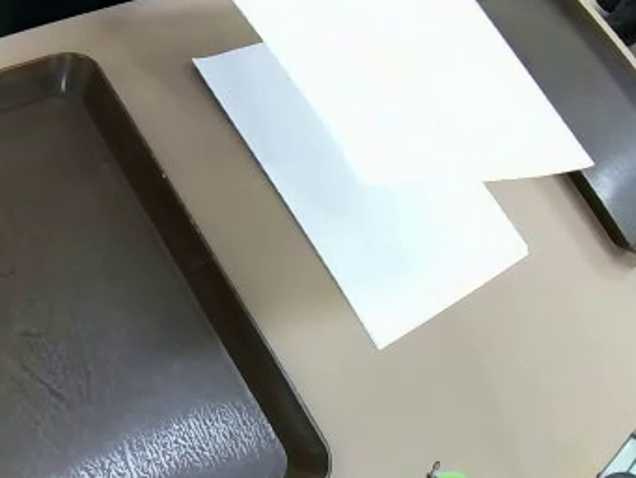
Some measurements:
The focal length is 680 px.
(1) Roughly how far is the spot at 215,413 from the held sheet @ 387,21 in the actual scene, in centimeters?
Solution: roughly 30cm
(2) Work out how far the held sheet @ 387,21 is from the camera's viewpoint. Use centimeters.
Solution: roughly 46cm
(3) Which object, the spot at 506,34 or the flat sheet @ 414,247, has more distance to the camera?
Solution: the spot at 506,34
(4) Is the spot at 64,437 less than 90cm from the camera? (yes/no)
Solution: yes
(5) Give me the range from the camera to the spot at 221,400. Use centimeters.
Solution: roughly 45cm
